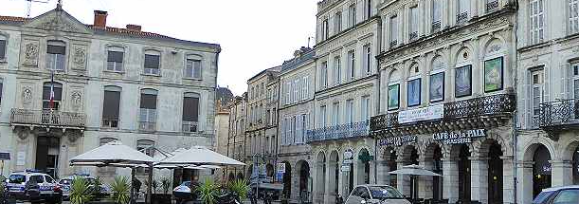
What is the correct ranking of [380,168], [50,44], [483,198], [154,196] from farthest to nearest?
1. [50,44]
2. [380,168]
3. [483,198]
4. [154,196]

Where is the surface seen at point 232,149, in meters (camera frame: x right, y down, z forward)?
(-5.99, 4.99, 72.62)

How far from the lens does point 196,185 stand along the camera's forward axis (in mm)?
20074

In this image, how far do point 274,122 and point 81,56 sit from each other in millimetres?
18077

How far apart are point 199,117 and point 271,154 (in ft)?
36.8

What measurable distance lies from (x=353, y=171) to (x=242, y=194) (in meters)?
22.4

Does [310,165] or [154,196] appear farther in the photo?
[310,165]

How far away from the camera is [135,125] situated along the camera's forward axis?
45.9m

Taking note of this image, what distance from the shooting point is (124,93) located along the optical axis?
45.9 metres

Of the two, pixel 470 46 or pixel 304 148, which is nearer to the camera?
pixel 470 46

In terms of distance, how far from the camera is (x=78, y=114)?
4462 cm

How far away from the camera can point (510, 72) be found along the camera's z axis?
89.7 ft

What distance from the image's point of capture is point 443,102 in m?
31.6

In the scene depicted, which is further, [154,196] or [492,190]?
[492,190]

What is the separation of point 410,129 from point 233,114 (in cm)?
4301

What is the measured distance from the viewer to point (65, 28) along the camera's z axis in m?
45.3

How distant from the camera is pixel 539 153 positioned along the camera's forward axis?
26.4 meters

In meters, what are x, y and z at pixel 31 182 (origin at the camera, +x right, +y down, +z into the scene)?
(-12.25, 3.83, 32.86)

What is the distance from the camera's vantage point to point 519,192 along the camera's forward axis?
26424 millimetres

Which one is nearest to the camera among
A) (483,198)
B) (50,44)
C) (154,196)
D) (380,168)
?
(154,196)

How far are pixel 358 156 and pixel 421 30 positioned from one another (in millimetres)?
8893

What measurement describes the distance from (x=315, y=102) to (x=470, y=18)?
17707 millimetres

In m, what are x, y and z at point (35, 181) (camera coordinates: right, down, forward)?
(-12.21, 3.83, 33.24)
